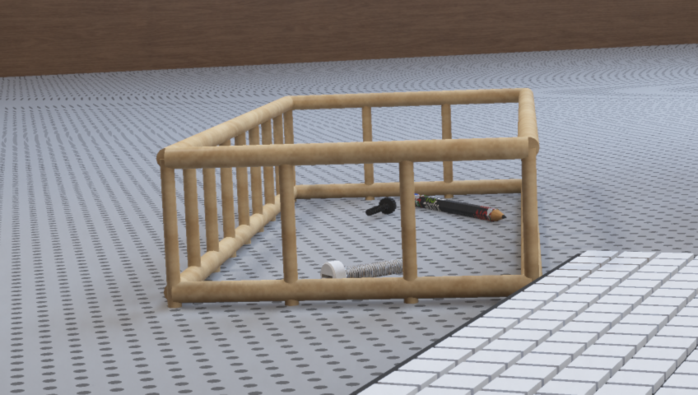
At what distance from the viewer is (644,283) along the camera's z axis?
2.293ft

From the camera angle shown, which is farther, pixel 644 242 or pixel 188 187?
pixel 644 242

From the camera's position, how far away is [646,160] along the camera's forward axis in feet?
4.474

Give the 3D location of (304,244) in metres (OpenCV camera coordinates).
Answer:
(-0.027, 0.029, 0.962)

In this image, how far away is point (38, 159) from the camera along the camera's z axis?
160.7 centimetres

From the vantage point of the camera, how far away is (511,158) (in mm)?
748

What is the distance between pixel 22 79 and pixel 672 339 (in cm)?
319.7

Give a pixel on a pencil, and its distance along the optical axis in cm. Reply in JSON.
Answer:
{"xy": [458, 208], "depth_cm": 105.7}

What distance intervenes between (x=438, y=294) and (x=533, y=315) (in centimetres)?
12.4

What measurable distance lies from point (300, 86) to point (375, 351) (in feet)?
7.112

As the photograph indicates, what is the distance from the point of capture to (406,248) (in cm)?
75.9

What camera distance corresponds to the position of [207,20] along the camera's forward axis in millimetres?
3899

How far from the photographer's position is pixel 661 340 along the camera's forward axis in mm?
584

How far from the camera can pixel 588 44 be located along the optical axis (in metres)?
4.117

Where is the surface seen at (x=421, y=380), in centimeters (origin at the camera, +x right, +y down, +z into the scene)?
(2.5, 6.3, 53.8)

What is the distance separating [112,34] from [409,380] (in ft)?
11.166

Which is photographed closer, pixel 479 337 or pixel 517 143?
pixel 479 337

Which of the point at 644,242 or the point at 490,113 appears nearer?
the point at 644,242
